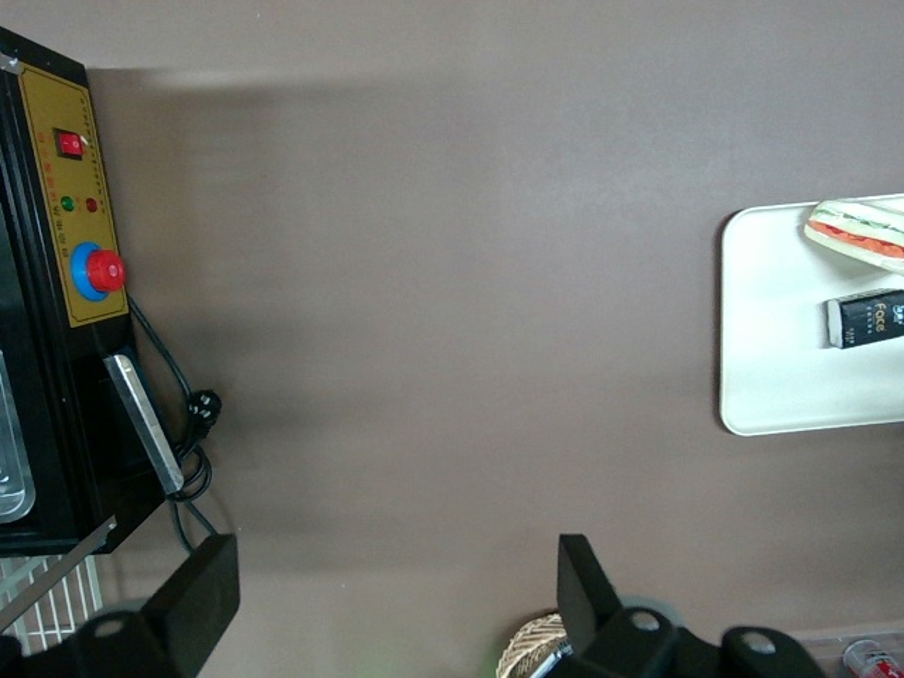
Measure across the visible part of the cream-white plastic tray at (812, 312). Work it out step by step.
Real size ≈ 25.5 cm
Endpoints: (812, 204), (812, 428)
Apparent size = 428 - 204 = 224 px
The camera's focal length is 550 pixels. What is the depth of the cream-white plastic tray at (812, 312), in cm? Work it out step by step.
Distance from the camera = focal length * real size / apparent size = 550 * 25.5 / 224 = 62.6 cm
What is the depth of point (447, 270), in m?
0.593
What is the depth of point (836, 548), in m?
0.668
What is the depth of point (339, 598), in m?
0.672
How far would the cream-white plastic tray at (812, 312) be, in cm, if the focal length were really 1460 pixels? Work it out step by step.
Distance from the camera = focal length * real size / apparent size = 1460 * 25.5 / 224 = 166.2 cm
